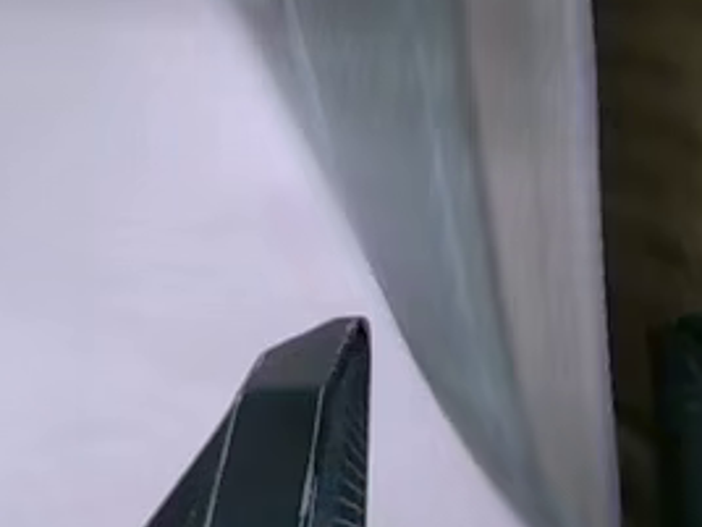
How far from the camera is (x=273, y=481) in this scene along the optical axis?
7.1 cm

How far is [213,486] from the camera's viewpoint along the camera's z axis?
71 mm

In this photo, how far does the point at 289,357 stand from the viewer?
0.082 metres

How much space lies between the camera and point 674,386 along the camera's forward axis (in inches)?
3.12
